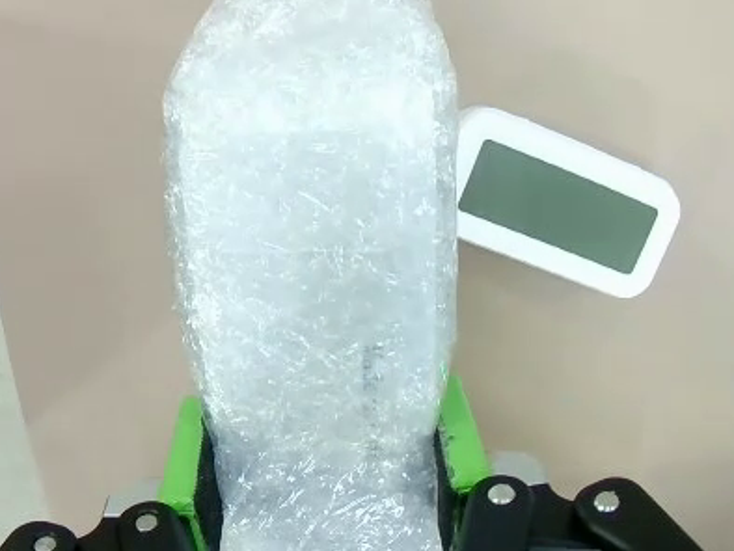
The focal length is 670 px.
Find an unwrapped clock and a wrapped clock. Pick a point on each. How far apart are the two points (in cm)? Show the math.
Unwrapped clock: at (561, 200), depth ≈ 33.9 cm
Wrapped clock: at (317, 337), depth ≈ 12.5 cm
Difference across the image ≈ 14.6 cm
Depth difference = 33.9 - 12.5 = 21.4 cm
Distance = sqrt(difference across the image^2 + depth difference^2) = sqrt(14.6^2 + 21.4^2) = 25.9 cm
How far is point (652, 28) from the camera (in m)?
0.311
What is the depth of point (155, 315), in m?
0.387
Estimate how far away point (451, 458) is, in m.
0.122
